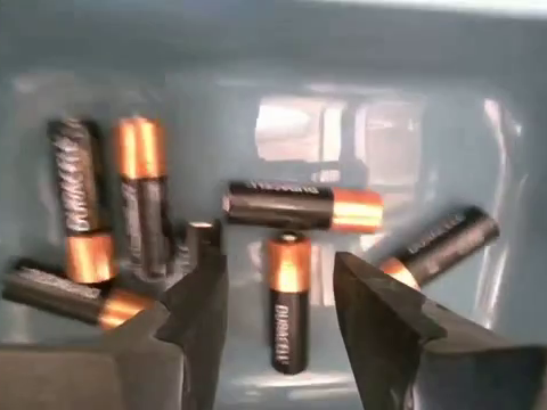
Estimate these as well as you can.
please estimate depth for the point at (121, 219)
10.9 centimeters
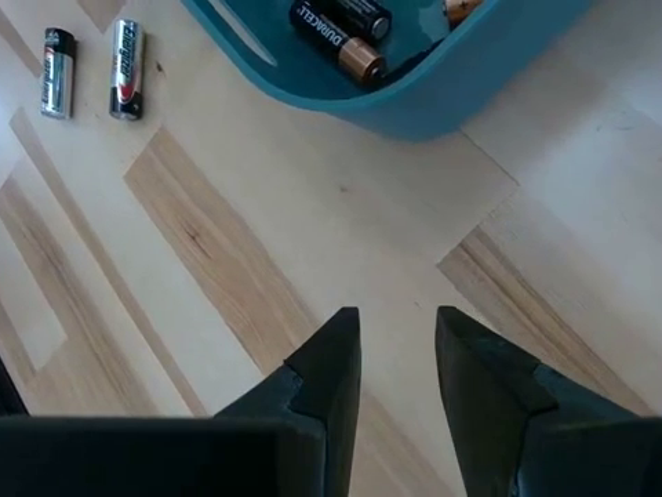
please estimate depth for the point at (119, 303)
24.3 centimeters
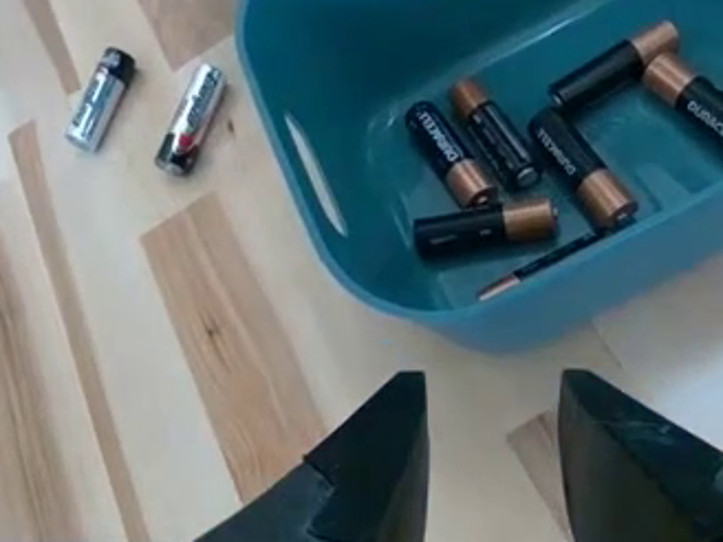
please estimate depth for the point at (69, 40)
38.0 centimeters
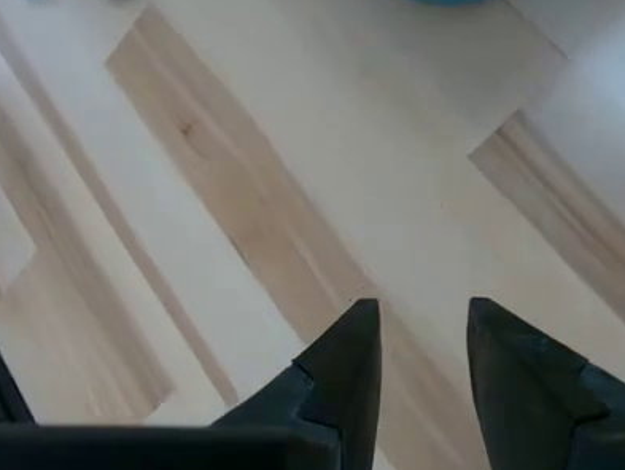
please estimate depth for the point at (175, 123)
22.8 centimeters
